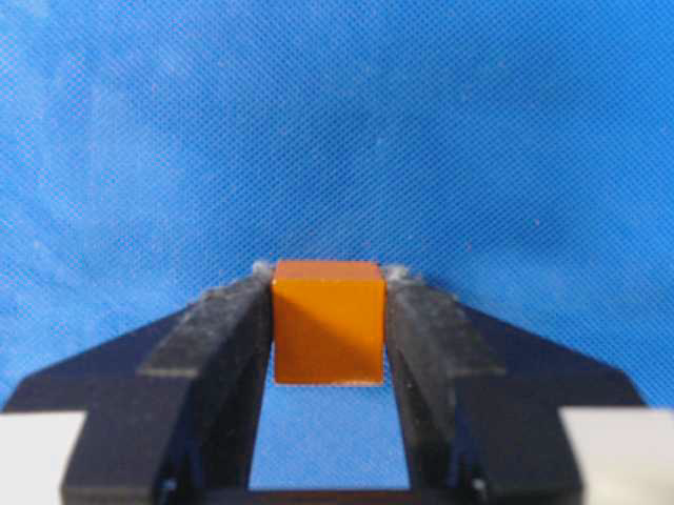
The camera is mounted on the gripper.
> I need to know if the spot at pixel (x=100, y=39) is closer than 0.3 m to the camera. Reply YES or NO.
YES
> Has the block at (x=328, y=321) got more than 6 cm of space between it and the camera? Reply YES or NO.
YES
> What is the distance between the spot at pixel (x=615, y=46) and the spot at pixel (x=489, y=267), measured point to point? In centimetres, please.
~6.3 cm
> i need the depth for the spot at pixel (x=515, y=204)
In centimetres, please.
~17.4 cm
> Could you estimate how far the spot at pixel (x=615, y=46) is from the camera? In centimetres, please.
~17.0 cm
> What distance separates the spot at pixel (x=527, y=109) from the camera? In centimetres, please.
~17.2 cm
